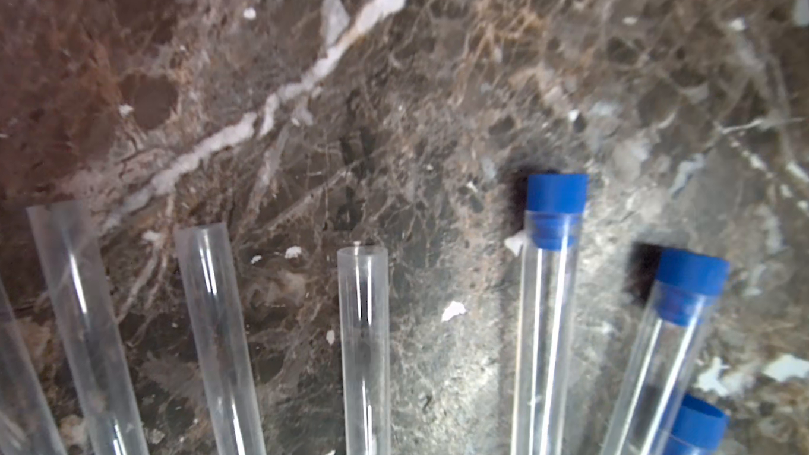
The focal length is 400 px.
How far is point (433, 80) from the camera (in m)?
0.118
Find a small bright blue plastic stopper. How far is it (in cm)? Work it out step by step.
Location: (692, 272)
Edge pixels: (680, 325), (697, 254)
Size in pixels = √((697 − 680)² + (325 − 254)²) = 73 px
Physical size ≈ 2.0 cm
Depth = focal length × physical size / size in pixels = 400 × 2.0 / 73 = 11.0 cm
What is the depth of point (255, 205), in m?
0.126
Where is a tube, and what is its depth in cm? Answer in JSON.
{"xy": [66, 233], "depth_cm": 12.6}
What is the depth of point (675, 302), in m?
0.116
